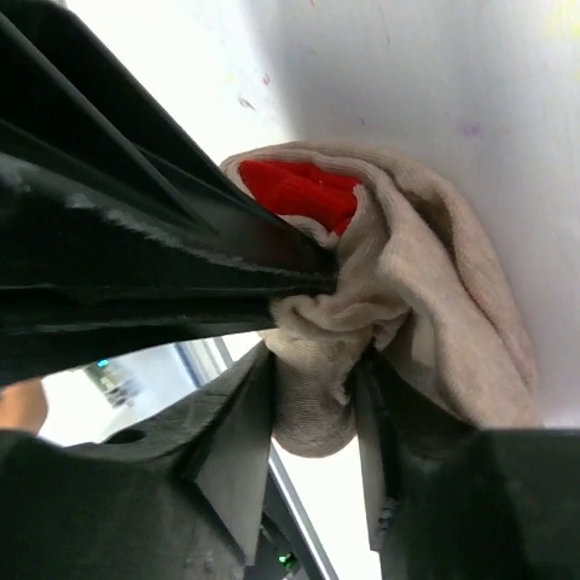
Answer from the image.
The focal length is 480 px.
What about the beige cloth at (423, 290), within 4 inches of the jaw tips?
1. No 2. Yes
2. Yes
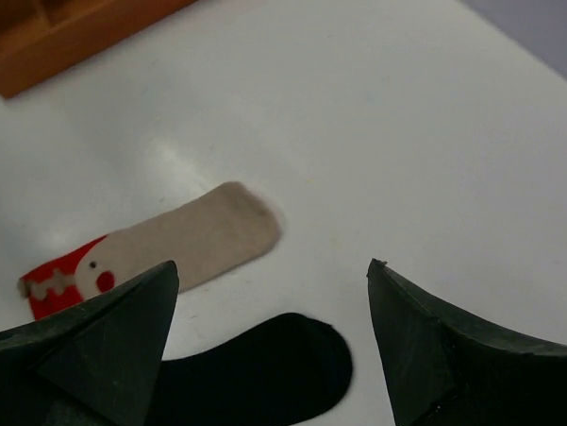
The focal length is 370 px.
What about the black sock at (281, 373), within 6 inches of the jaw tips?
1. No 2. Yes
1. No
